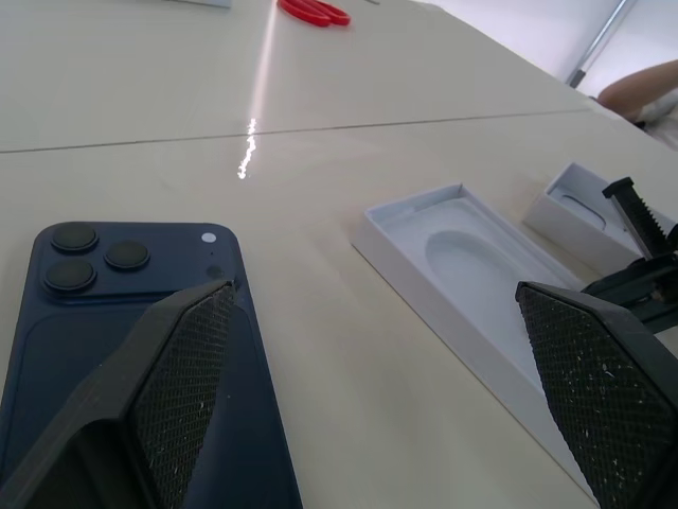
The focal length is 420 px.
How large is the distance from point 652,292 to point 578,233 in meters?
0.088

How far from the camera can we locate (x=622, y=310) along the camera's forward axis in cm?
7.5

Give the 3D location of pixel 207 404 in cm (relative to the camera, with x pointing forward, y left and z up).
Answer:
(8.4, 2.7, -3.0)

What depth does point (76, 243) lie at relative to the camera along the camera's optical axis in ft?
0.509

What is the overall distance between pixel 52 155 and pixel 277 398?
0.170 meters

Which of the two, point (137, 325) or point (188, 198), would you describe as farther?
point (188, 198)

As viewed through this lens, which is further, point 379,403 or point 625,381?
point 379,403

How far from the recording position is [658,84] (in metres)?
0.915

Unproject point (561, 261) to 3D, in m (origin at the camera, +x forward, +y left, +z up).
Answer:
(0.284, -0.152, -0.003)

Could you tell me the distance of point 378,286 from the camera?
21.2 cm

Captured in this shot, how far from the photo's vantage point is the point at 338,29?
1.685 ft

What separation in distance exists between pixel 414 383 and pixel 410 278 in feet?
0.167

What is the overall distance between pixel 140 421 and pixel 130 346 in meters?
0.014

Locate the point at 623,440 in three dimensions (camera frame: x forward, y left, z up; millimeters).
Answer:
(65, -45, -29)

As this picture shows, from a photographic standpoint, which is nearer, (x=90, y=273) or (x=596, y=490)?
(x=596, y=490)

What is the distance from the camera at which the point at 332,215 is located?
0.796 ft

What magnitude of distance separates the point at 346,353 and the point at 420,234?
9.2cm

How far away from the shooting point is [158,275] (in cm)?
15.9

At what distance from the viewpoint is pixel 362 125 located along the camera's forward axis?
340 millimetres

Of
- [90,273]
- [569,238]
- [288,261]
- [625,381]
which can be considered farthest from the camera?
[569,238]

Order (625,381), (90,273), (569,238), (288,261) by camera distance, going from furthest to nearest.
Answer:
(569,238)
(288,261)
(90,273)
(625,381)

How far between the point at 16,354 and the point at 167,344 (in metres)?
0.091

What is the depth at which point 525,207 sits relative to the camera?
1.082 ft
